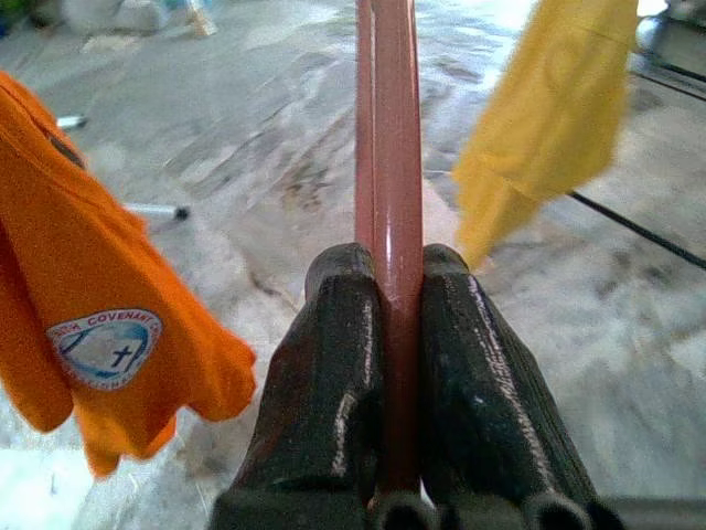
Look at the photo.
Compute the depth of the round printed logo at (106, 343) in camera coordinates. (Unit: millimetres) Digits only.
343
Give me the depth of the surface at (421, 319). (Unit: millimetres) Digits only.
72
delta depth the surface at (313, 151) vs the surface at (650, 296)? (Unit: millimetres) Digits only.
280
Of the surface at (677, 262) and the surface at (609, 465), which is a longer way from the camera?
surface at (677, 262)
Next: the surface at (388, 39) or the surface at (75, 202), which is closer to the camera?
surface at (388, 39)
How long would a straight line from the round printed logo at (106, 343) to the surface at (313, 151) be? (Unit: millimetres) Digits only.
930
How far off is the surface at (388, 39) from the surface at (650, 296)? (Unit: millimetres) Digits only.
1028
